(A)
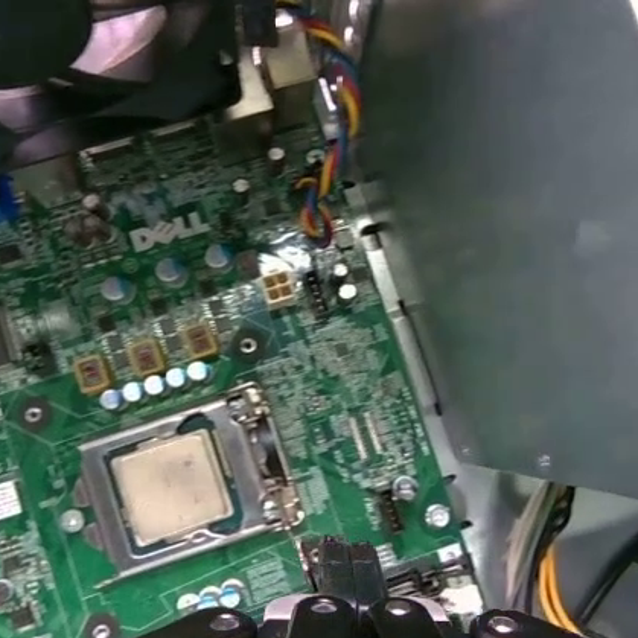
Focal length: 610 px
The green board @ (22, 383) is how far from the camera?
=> 20.1 cm from the camera.
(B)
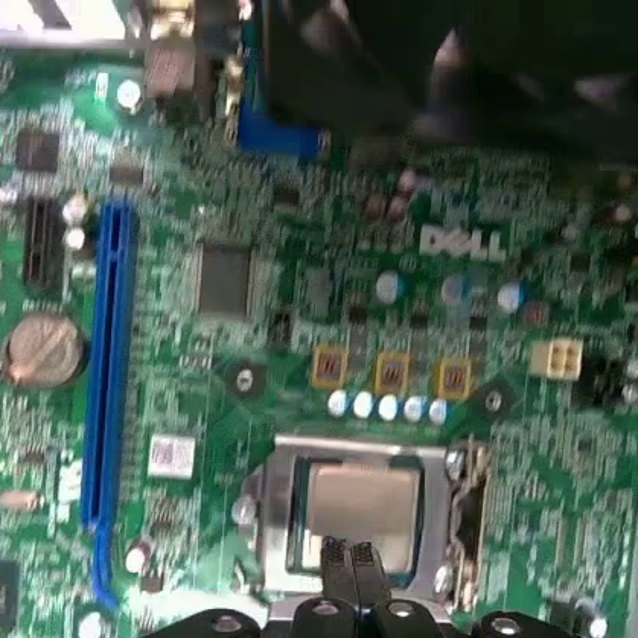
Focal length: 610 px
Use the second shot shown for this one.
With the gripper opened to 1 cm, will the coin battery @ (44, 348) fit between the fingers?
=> no
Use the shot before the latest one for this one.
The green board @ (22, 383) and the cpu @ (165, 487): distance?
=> Somewhere around 6.0 cm.
